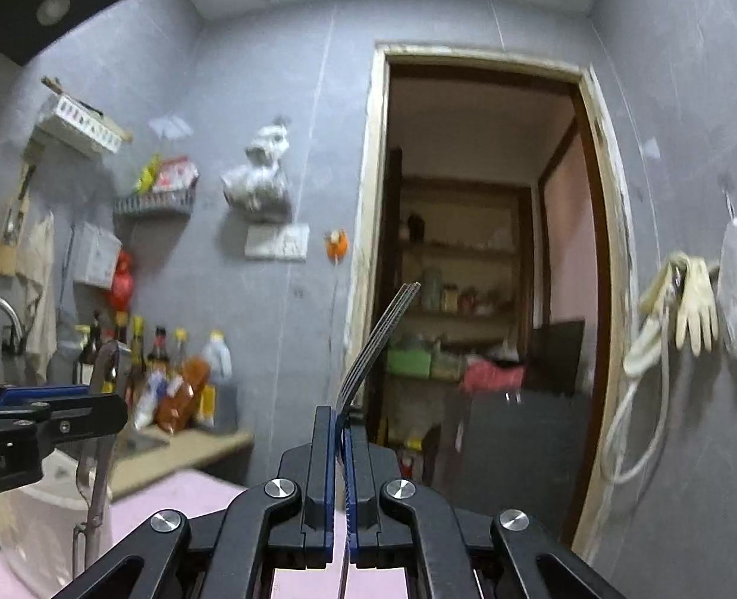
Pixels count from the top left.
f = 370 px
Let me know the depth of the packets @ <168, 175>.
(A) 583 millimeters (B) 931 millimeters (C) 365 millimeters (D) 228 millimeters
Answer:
B
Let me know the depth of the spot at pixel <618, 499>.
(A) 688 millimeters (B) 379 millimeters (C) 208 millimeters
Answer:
A
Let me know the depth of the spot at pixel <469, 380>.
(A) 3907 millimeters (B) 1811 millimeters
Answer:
B
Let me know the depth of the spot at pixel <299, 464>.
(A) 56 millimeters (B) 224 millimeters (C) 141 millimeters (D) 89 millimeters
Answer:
D
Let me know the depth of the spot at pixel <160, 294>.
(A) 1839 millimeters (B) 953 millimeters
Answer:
B
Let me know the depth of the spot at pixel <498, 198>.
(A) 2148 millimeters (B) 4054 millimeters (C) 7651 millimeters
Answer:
A
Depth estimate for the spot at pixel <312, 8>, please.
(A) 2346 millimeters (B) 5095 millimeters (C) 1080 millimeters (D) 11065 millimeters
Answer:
C
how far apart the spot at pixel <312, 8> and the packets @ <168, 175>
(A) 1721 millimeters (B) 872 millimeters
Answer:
B
